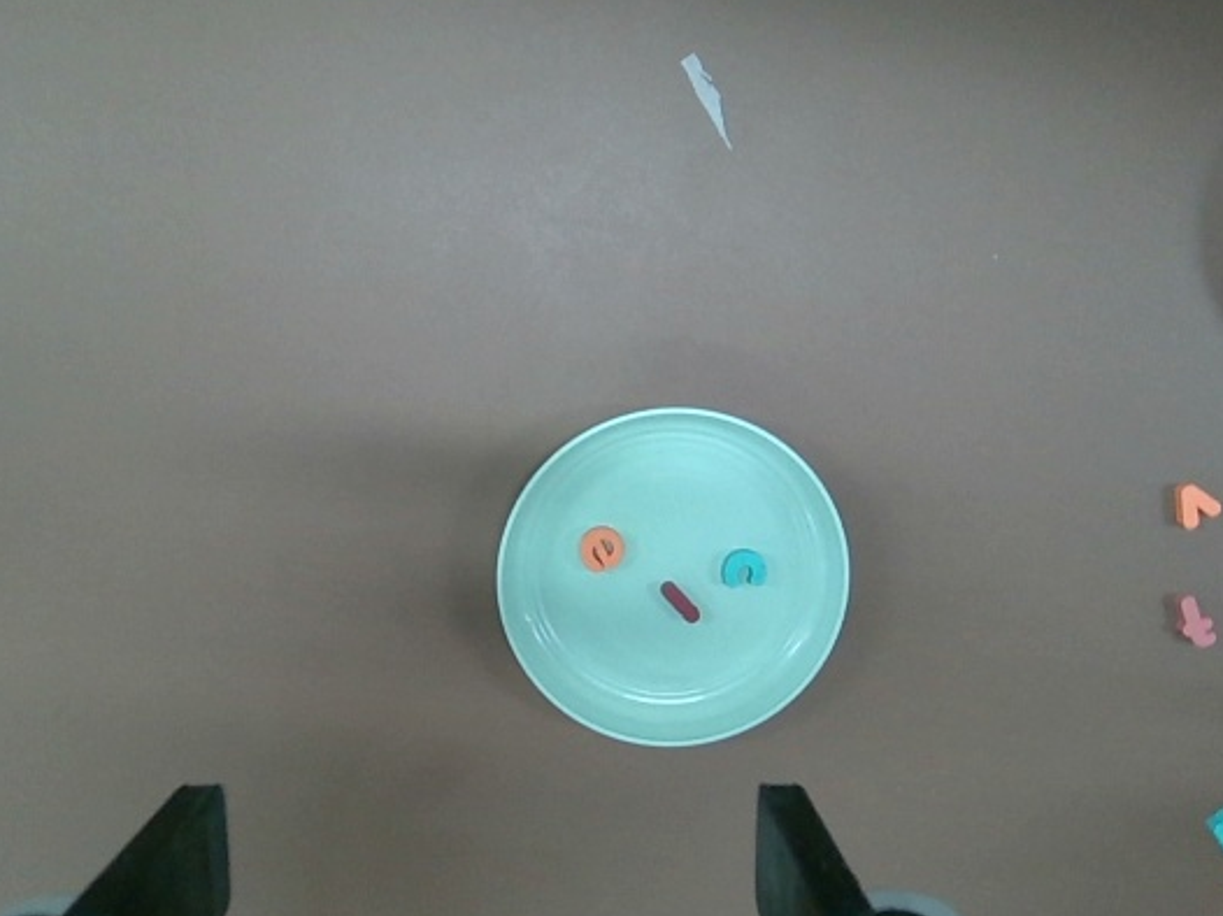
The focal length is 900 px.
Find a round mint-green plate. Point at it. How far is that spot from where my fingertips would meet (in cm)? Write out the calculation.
Where the fingertips would meet: at (494, 804), depth ~ 16.4 cm
Round mint-green plate: at (696, 487), depth ~ 51.3 cm
Ahead = object depth - fingertip depth = 51.3 - 16.4 = 34.9 cm
Right of the fingertips ~ 9.3 cm
Down from the fingertips ~ -4.9 cm
Straight-line distance = sqrt(ahead**2 + right**2 + down**2) = sqrt(34.9**2 + 9.3**2 + (-4.9)**2) = 36.4 cm
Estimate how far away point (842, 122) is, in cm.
48.7
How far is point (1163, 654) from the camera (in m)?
0.530
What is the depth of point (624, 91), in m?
0.487
